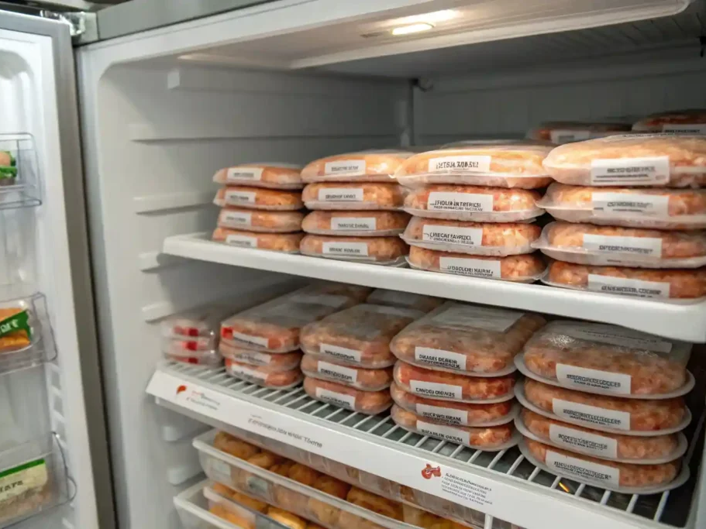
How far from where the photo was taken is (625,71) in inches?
52.0

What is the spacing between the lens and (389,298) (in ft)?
4.25

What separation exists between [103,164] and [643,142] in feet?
2.98

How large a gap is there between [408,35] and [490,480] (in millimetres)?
728

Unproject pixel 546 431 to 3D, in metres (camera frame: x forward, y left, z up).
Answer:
(0.86, -0.27, -0.24)

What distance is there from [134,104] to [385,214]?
55 centimetres

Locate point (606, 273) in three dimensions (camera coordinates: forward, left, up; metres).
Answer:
(0.75, -0.31, -0.01)

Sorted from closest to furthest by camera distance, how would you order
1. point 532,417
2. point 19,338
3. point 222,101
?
point 532,417, point 19,338, point 222,101

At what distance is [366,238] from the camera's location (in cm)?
101

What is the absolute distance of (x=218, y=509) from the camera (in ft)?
4.22

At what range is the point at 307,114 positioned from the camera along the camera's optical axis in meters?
1.50

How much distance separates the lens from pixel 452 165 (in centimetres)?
87

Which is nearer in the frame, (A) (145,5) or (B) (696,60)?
(A) (145,5)

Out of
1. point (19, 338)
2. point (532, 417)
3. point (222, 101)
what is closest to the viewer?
point (532, 417)

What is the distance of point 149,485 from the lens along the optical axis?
51.4 inches

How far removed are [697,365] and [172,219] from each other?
1035mm

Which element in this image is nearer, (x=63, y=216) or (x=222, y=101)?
(x=63, y=216)

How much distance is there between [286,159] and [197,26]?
1.84 feet

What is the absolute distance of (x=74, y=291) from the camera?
1.15m

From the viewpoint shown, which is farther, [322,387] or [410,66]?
[410,66]

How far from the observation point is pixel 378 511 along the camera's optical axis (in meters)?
1.08

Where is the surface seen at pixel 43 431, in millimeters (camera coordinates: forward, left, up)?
(1201, 612, -331)

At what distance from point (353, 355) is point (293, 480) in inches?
11.4
